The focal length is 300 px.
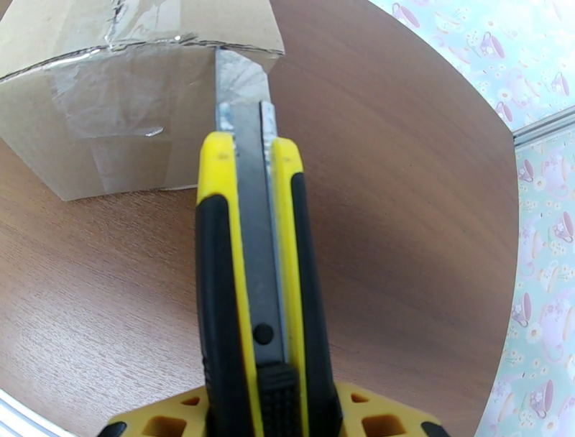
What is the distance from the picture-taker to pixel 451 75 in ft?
1.366

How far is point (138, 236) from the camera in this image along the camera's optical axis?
0.718 feet

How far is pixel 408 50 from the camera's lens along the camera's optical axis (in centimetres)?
37.9

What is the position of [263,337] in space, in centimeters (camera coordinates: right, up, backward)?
(-0.3, -2.3, -7.0)

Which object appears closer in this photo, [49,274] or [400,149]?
[49,274]

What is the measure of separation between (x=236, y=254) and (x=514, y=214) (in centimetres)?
58.0

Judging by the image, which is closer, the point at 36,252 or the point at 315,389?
the point at 315,389

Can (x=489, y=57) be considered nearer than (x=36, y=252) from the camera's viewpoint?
No

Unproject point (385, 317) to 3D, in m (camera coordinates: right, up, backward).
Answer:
(0.109, -0.078, -0.284)

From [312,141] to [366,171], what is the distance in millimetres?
66

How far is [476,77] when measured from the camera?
455mm

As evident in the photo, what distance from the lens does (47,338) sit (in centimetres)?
17.9

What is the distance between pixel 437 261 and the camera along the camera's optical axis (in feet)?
1.051

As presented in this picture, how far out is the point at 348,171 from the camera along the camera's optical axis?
0.959ft

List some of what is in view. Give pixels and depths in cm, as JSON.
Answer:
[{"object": "yellow utility knife", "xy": [247, 287], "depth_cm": 7.2}, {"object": "tape", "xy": [108, 108], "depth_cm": 10.4}]

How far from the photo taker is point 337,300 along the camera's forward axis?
26.8cm

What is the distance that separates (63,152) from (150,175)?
0.069 metres

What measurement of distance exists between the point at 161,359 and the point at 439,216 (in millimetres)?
338
